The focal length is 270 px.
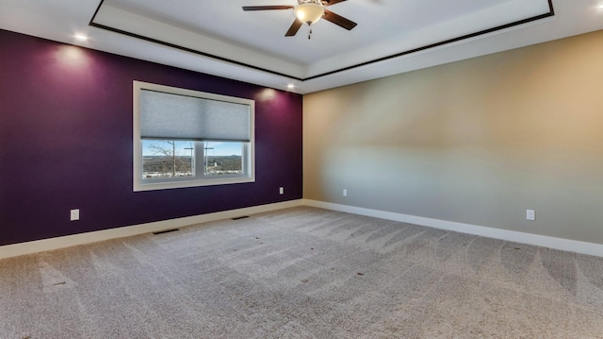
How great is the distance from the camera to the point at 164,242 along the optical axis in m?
3.47

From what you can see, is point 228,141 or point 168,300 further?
point 228,141

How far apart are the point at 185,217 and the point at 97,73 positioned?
2279mm

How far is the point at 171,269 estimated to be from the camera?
2.65 m

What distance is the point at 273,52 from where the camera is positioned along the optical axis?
4.35 metres

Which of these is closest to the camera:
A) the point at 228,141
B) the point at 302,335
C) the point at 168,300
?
the point at 302,335

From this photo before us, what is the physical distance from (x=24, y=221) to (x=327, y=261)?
340 centimetres

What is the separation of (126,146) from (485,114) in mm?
4904

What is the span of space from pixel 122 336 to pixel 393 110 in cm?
445

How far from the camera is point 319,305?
202 centimetres

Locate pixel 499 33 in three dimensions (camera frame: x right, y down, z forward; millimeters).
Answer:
(2207, -1510, 3029)

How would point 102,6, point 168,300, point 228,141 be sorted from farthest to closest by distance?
point 228,141, point 102,6, point 168,300

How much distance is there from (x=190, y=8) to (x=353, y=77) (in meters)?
2.76

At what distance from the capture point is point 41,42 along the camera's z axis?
3105mm

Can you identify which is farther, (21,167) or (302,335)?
(21,167)

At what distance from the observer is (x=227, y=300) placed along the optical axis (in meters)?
2.09

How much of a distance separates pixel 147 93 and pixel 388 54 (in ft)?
11.5

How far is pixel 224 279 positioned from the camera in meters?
2.46

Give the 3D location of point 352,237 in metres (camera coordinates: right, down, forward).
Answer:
(0.70, 0.92, 3.69)

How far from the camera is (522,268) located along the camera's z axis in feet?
8.71

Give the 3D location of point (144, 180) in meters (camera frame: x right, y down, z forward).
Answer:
(-2.28, 0.16, 3.95)

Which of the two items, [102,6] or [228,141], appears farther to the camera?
[228,141]

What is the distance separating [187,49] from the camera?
357cm
